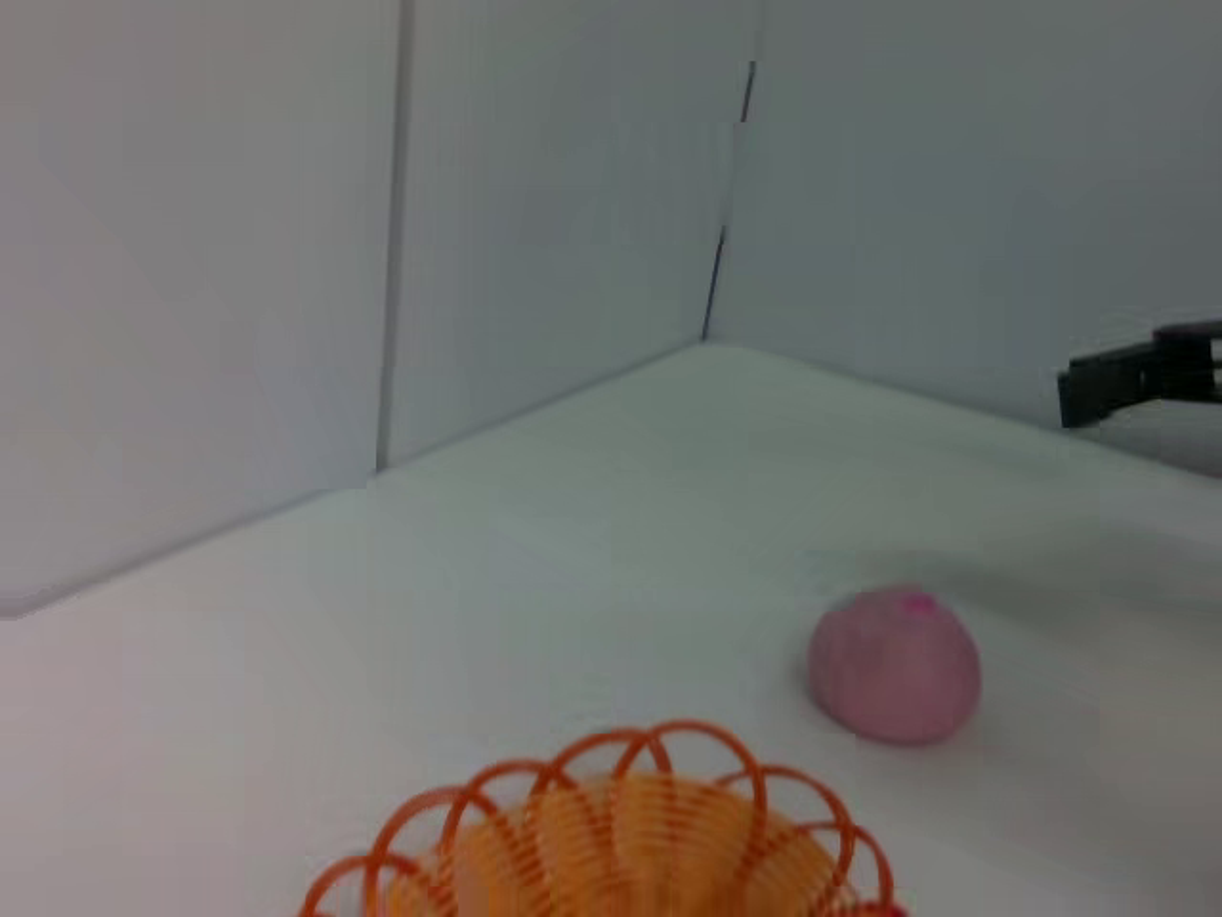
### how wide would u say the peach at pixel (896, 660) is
6.5 centimeters.

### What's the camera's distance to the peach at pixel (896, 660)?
43.6 centimeters.

